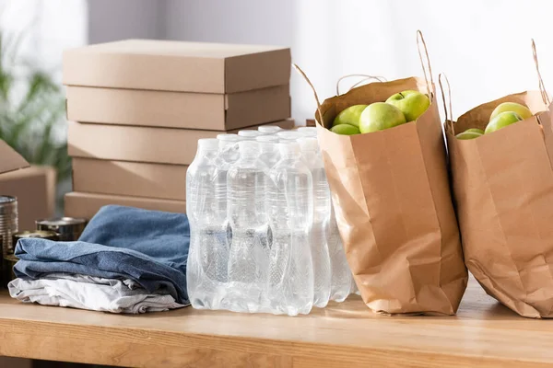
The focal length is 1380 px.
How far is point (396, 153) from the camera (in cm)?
171.1
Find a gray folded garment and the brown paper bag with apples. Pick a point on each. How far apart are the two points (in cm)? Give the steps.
Gray folded garment: at (91, 293), depth ~ 180.6 cm
Brown paper bag with apples: at (394, 203), depth ~ 171.9 cm
Difference in the image plane ~ 40.6 cm
Depth difference = 180.6 - 171.9 = 8.7 cm
Total distance = sqrt(difference in the image plane**2 + depth difference**2) = sqrt(40.6**2 + 8.7**2) = 41.5 cm
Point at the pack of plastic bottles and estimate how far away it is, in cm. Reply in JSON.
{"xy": [264, 225], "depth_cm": 179.4}
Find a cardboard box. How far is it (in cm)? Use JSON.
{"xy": [139, 142], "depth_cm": 230.1}
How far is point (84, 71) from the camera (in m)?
2.312
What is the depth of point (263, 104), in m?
2.297
